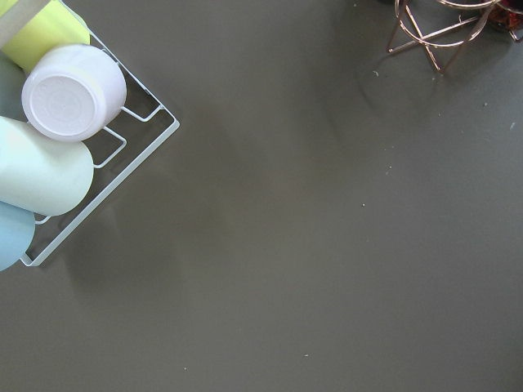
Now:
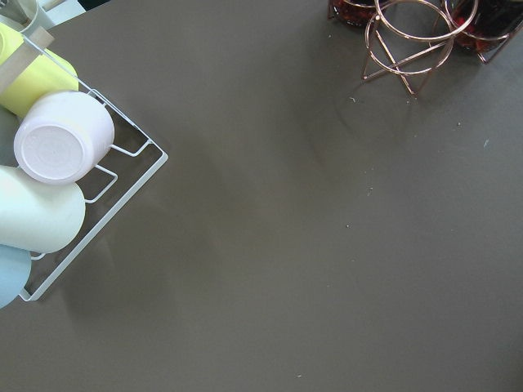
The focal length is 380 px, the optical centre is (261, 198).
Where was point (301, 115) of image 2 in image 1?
[321, 87]
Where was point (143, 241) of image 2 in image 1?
[150, 210]
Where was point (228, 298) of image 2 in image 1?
[236, 272]
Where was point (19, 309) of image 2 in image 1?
[19, 274]
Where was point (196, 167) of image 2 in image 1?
[208, 136]
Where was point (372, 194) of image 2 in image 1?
[391, 173]
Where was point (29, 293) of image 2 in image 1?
[31, 258]
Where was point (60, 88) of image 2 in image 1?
[71, 41]
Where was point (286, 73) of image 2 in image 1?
[307, 42]
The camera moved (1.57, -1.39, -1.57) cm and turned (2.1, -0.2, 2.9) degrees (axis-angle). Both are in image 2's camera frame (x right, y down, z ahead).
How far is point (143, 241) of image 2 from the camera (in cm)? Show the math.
In image 1: (150, 210)
Lens distortion: small
With the camera's turn undone = (150, 210) rotated by (-2.1, 0.2, -2.9) degrees = (152, 230)
Parallax in y = 230 − 241 = -11 px
Pixels from centre = 230 − 198 = 32 px
Depth = (focal length × move down − pixels from centre × move ahead) ÷ parallax = (380 × (-1.39) − 32 × (-1.57)) ÷ (-11) = (-528.2 − (-50.24)) ÷ (-11) = -477.96 ÷ (-11) = 43.5 cm
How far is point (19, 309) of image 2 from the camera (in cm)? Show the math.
In image 1: (19, 274)
Lens distortion: small
With the camera's turn undone = (19, 274) rotated by (-2.1, 0.2, -2.9) degrees = (23, 301)
Parallax in y = 301 − 309 = -8 px, too small to triangulate
Depth ≈ 43.1 cm
